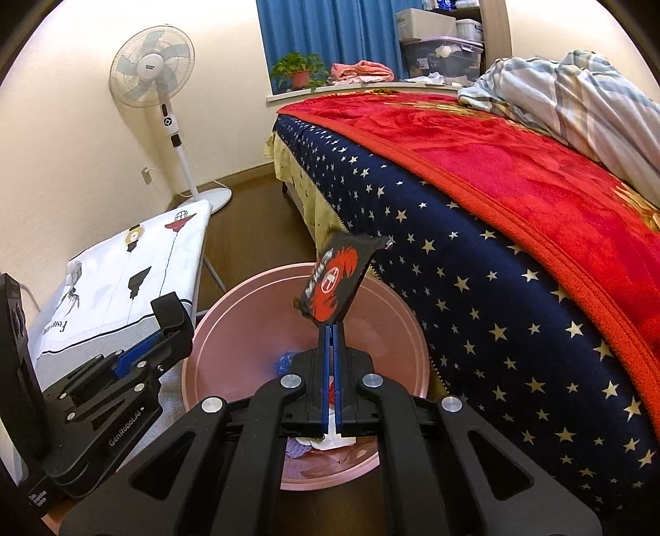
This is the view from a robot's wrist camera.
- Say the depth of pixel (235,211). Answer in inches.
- 48.3 in
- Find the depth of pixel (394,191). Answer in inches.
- 8.3 in
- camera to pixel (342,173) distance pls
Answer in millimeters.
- 300 mm
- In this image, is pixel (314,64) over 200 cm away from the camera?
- no
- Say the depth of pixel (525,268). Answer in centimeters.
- 11.0 cm
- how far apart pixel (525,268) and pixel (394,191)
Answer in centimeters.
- 13.2 cm
